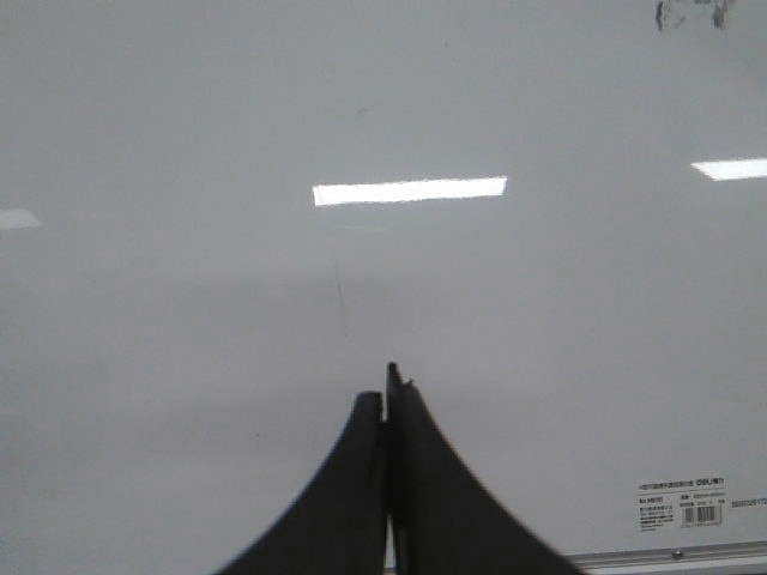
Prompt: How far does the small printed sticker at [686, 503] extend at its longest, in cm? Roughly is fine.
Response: I make the small printed sticker at [686, 503] about 5 cm.

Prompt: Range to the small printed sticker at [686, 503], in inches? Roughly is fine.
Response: Depth: 13 in.

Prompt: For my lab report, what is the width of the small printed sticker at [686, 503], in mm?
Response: Around 25 mm, I'd say.

